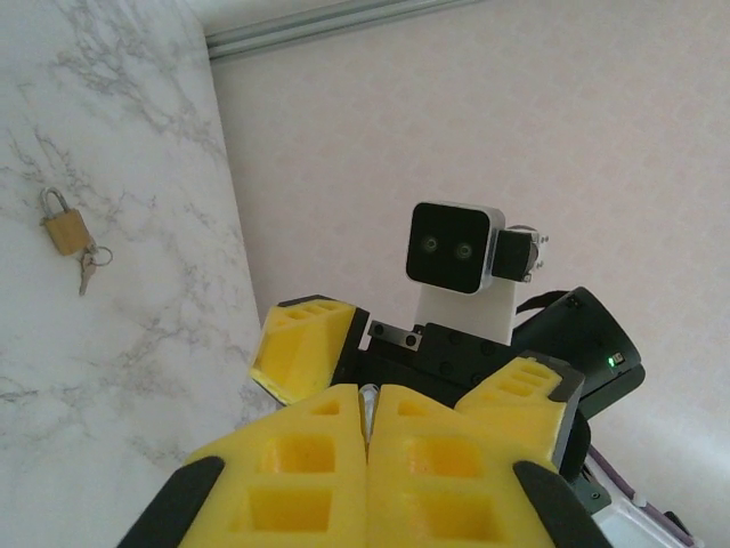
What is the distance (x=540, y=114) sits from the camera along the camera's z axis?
741mm

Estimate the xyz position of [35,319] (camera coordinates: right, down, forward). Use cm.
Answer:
(-18.8, 2.7, 25.4)

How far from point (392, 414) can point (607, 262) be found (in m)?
0.762

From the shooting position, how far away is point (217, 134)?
2.206ft

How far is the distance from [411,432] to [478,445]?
11mm

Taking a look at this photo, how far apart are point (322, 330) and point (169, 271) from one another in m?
0.288

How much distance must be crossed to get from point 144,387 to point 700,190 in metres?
0.848

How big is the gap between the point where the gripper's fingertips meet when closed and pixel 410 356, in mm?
139

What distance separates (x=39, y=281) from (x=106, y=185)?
0.118m

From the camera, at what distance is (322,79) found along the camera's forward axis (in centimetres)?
75.8

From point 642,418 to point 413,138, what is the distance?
1.944 feet

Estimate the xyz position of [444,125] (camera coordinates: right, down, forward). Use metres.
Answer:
(0.135, -0.246, 0.747)

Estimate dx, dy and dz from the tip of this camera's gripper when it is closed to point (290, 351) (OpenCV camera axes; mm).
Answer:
(-31, 2, 85)

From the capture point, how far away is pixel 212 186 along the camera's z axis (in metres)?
0.605

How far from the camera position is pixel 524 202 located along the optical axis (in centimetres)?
73.7

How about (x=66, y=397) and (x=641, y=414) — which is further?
(x=641, y=414)

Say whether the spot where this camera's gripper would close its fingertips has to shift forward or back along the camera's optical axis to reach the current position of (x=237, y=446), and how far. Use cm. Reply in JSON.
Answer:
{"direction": "back", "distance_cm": 2.7}

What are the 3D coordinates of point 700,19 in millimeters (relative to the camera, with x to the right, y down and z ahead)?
(559, -417, 735)

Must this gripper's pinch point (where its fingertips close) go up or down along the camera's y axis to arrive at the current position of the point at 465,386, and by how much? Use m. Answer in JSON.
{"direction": "down", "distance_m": 0.023}

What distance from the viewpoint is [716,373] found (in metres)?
0.718

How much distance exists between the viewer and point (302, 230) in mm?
747

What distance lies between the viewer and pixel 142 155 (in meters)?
0.423

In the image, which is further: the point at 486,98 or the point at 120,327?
the point at 486,98

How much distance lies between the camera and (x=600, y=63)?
0.740 metres

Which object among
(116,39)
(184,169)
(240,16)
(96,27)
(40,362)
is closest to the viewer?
(40,362)

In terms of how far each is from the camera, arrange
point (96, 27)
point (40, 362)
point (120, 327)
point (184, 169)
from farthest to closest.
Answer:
point (184, 169), point (96, 27), point (120, 327), point (40, 362)

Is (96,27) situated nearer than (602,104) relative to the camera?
Yes
